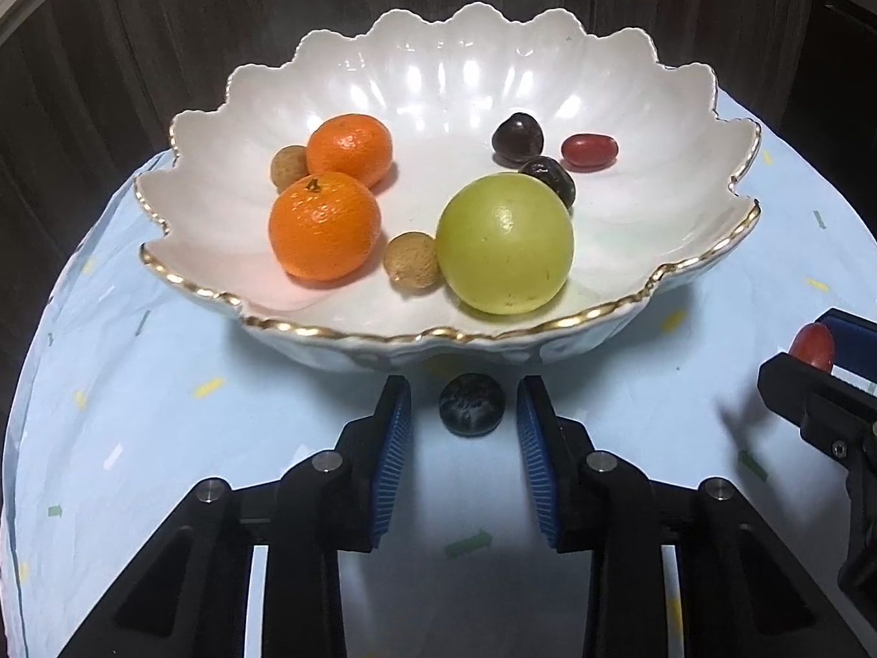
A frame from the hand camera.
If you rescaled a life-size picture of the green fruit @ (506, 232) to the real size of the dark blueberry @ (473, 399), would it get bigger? no
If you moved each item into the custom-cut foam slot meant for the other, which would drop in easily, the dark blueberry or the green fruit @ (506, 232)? the dark blueberry
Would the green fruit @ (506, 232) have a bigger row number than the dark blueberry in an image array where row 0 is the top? no
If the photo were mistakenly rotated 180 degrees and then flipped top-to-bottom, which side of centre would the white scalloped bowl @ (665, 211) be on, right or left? left
